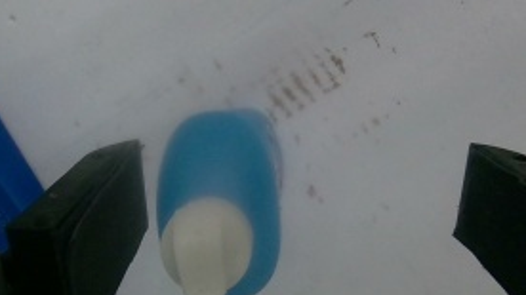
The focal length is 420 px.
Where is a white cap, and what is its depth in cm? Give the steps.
Pixel: (206, 250)
Edges: (181, 208), (236, 284)
Span in pixels = √((236 - 181)² + (284 - 208)²) = 94 px
True span ≈ 3.2 cm
Depth = focal length · true span / span in pixels = 420 · 3.2 / 94 = 14.3 cm
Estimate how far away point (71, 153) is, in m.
0.341
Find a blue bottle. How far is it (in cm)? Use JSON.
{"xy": [223, 200], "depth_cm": 15.5}
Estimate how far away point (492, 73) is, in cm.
32.0
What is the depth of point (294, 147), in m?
0.333
